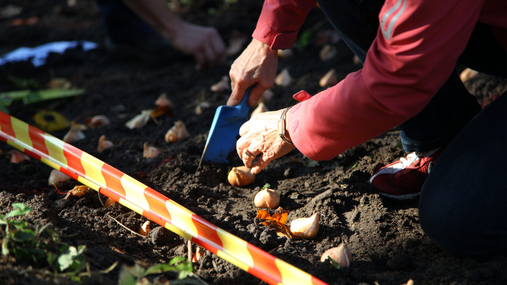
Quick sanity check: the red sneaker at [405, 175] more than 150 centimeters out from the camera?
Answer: No.
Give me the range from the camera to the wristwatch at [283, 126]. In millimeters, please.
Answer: Around 876 millimeters.
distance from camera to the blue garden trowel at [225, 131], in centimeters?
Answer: Around 106.4 centimeters.
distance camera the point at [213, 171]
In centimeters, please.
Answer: Around 109.7 centimeters.
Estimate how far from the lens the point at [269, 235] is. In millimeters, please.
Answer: Around 898 millimeters.
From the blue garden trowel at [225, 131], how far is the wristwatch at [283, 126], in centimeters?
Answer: Around 21.3 centimeters.
